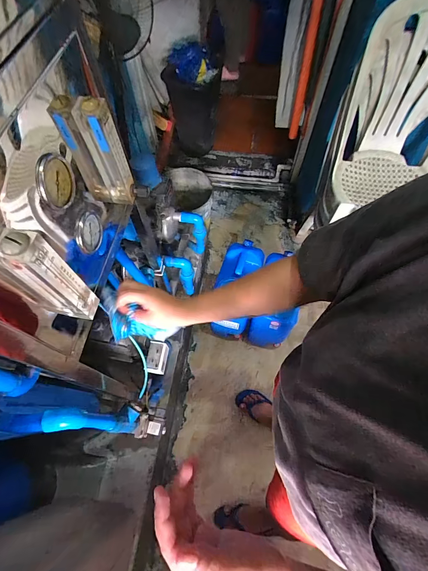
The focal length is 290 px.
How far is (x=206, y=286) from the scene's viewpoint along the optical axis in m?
1.474

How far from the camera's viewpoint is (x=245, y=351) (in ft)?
4.437

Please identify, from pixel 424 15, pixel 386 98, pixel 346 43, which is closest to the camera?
pixel 424 15

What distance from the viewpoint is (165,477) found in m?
1.118

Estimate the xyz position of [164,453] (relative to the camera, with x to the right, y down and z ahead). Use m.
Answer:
(-0.202, 0.685, 1.171)

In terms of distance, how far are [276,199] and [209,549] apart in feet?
5.552

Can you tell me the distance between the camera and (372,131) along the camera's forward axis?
103.4 cm

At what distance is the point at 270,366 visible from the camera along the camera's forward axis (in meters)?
1.318

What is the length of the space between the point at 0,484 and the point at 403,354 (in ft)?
3.124

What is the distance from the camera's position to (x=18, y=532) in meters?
0.566

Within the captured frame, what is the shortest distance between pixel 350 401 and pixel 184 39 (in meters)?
2.057

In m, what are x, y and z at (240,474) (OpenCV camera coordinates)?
(0.105, 0.755, 1.145)

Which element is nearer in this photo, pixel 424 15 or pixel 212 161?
pixel 424 15

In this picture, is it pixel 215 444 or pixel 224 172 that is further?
pixel 224 172

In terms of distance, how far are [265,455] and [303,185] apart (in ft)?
4.552

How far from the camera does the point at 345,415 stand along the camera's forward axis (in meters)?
0.253

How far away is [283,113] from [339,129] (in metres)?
0.388

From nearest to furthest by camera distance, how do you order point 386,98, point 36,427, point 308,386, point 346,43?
point 308,386 → point 36,427 → point 386,98 → point 346,43

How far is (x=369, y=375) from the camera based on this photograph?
24.6cm

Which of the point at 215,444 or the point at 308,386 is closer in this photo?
the point at 308,386

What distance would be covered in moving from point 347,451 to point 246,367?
111.3 centimetres

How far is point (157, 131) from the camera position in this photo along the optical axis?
65.34 inches

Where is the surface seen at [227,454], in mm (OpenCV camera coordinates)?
(56, 693, 1177)
